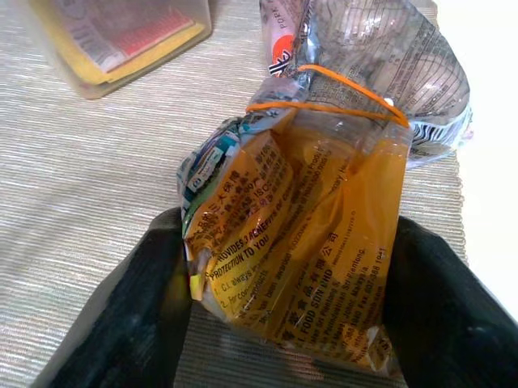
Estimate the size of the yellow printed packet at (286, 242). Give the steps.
Physical size ≈ 7.1 cm
Opposite edges: (277, 343), (301, 88)
Apparent size = √((301 - 277)² + (343 - 88)²) = 256 px
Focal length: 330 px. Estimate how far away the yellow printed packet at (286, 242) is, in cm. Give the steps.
Depth = focal length × physical size / apparent size = 330 × 7.1 / 256 = 9.2 cm
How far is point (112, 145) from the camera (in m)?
0.141
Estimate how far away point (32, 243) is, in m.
0.118
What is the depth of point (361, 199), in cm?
8.4
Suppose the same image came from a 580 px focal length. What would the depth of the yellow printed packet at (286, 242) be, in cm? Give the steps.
Depth = focal length × physical size / apparent size = 580 × 7.1 / 256 = 16.1 cm
